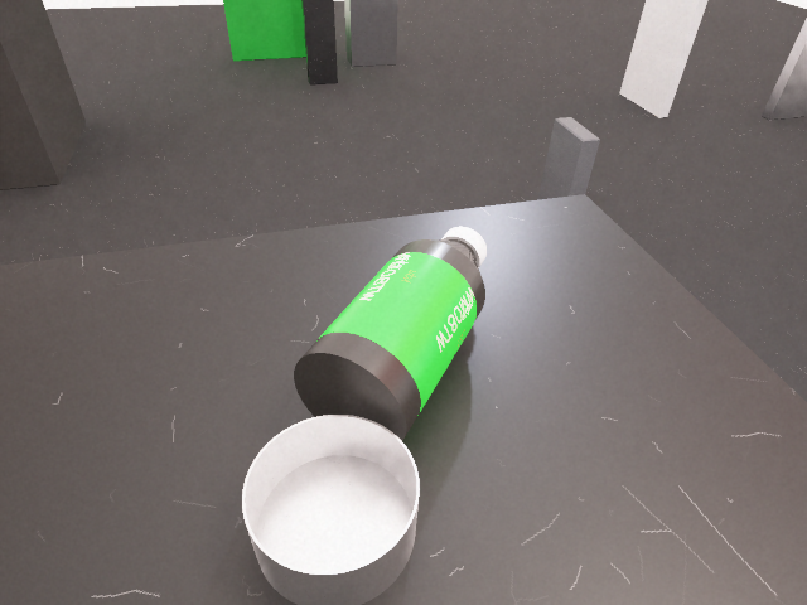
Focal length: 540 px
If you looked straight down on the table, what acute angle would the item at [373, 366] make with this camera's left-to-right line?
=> 63°
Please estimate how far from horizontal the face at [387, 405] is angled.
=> 90°
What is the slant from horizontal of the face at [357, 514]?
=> 0°
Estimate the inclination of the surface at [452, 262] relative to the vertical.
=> 67°
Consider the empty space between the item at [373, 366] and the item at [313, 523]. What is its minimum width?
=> 0.5 centimetres
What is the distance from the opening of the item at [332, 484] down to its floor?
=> 3.0 centimetres
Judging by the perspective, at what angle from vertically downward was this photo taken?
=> 50°
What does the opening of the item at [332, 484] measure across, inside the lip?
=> 6.8 centimetres
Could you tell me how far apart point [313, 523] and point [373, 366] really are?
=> 7.3 centimetres
